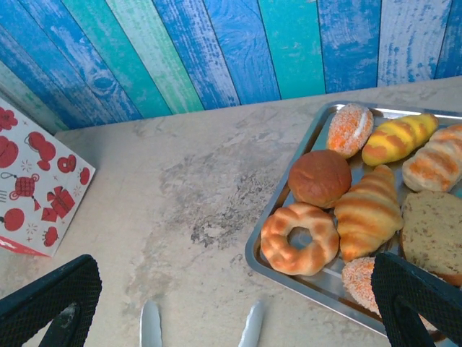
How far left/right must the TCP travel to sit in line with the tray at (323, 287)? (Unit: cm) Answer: right by 11.3 centimeters
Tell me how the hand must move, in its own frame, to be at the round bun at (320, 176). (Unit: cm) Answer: right by 12.0 centimeters, down by 11.8 centimeters, forward by 28.3 centimeters
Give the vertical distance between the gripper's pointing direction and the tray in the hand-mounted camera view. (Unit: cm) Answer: down by 22.2 centimeters
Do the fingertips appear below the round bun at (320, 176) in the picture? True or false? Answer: true
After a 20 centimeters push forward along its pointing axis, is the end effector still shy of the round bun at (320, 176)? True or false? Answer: true
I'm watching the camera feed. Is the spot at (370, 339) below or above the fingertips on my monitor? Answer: below
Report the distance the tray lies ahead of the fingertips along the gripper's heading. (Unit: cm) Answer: 18.0 centimeters
